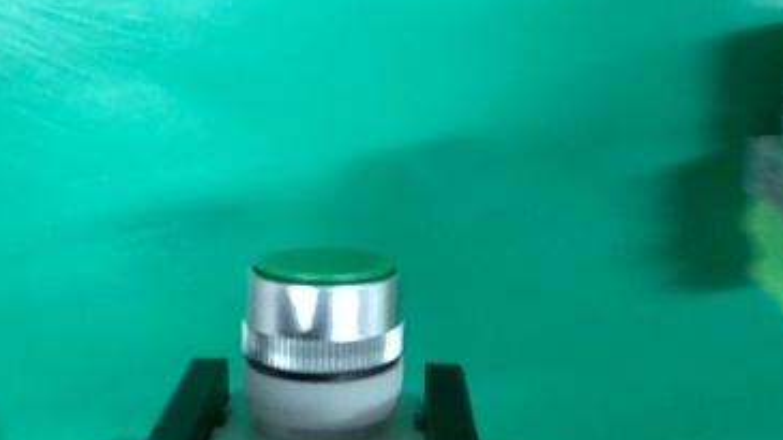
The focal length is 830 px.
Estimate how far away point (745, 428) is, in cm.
22.3
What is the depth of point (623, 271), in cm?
20.7
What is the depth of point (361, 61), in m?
0.189
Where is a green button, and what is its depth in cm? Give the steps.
Pixel: (318, 267)
Edges: (256, 267), (395, 267)
Size in the image = 395 − 256 = 139 px
Actual size ≈ 2.4 cm
Depth = focal length × actual size ÷ size in the image = 830 × 2.4 ÷ 139 = 14.3 cm
